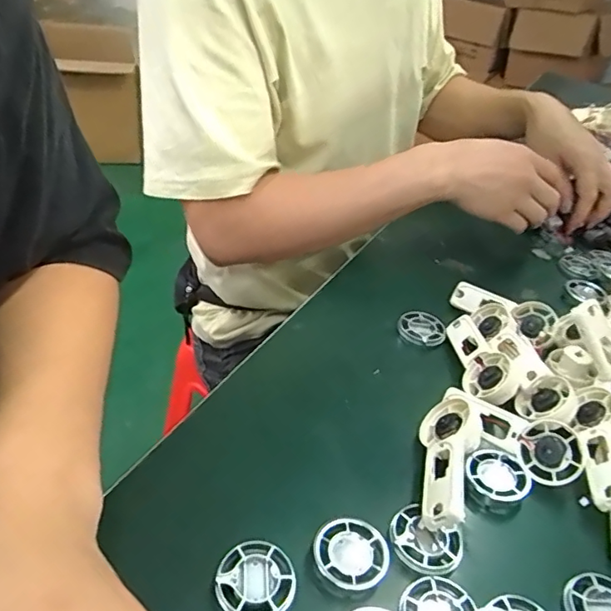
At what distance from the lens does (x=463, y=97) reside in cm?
71.7

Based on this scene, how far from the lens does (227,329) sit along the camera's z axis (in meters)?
0.69

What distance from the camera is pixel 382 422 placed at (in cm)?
38.3

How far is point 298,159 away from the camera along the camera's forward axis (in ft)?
1.78

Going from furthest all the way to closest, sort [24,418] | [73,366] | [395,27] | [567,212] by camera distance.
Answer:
[567,212] → [395,27] → [73,366] → [24,418]

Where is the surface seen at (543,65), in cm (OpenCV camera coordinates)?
(92.8, -93.7, 213.0)

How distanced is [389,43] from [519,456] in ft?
1.38

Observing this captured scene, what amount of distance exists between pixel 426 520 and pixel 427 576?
0.093ft

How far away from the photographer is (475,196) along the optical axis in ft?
1.74

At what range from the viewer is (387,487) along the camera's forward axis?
13.02 inches

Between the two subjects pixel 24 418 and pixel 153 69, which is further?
pixel 153 69

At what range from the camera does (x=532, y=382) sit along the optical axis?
0.40 meters

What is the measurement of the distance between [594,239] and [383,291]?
29.3cm

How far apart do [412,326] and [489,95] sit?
0.37m

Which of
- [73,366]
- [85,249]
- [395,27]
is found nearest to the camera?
[73,366]

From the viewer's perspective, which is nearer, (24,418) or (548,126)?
(24,418)

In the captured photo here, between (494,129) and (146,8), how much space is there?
1.385 ft

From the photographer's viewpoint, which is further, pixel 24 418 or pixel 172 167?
pixel 172 167

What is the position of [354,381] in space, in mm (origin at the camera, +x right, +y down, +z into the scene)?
(37, 58, 415)

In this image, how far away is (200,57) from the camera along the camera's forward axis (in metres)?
0.46

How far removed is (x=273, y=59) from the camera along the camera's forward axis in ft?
1.59

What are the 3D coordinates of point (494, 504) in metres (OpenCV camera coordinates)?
(0.115, 0.121, 0.333)

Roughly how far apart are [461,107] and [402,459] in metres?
0.53
